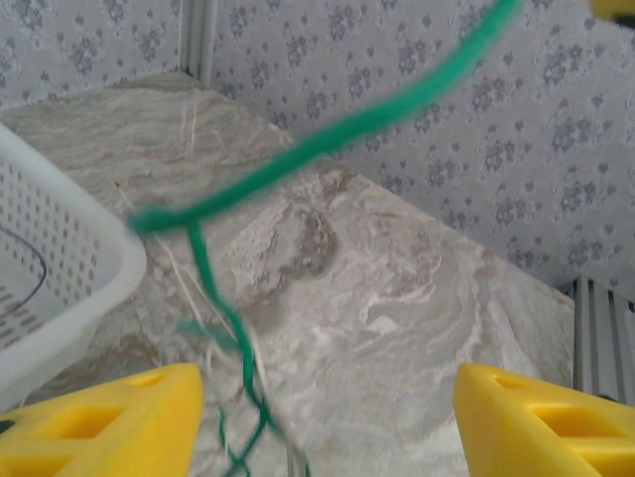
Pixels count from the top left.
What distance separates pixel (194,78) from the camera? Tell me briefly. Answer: Seen from the camera, pixel (194,78) lies at a depth of 706 mm.
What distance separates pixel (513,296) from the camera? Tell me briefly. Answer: Seen from the camera, pixel (513,296) lies at a depth of 484 mm.
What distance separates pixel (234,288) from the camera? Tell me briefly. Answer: Seen from the camera, pixel (234,288) lies at a depth of 369 mm.
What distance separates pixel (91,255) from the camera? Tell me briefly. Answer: Seen from the camera, pixel (91,255) lies at a depth of 256 mm.
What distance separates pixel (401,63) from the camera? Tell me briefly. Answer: Seen from the camera, pixel (401,63) lies at a depth of 547 mm.
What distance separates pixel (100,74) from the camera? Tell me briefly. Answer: Seen from the camera, pixel (100,74) lies at a depth of 568 mm.
